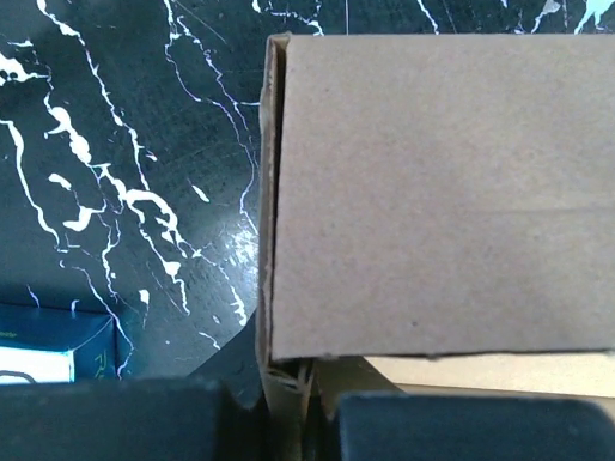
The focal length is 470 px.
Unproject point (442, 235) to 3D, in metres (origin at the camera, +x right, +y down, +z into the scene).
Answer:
(0.019, 0.001, 0.066)

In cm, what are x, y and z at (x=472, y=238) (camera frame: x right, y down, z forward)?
(2.3, 0.1, 6.6)

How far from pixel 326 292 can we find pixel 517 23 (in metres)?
0.183

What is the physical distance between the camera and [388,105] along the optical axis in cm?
7.3

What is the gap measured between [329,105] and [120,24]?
174mm

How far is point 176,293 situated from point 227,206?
5.1cm

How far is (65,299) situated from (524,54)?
9.06 inches

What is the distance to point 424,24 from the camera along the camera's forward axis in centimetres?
19.7

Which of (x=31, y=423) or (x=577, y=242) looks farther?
(x=577, y=242)

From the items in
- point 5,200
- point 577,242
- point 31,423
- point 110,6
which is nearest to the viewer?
point 31,423

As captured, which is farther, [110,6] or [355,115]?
[110,6]

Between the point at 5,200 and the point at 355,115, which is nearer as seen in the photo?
the point at 355,115

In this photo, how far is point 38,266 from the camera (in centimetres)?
23.0

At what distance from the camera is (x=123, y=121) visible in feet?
0.700

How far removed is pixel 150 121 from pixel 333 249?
0.574ft

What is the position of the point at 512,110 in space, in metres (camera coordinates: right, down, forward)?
(0.033, -0.019, 0.075)

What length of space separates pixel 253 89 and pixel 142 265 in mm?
99

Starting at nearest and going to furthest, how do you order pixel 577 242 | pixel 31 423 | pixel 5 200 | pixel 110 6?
pixel 31 423 < pixel 577 242 < pixel 110 6 < pixel 5 200

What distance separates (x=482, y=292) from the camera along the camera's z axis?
6.3 cm

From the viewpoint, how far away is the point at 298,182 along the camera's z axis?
6.8 centimetres

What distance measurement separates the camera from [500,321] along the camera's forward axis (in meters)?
0.062

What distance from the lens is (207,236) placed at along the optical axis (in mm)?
221

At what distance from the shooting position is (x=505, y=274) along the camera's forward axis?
6.4 centimetres
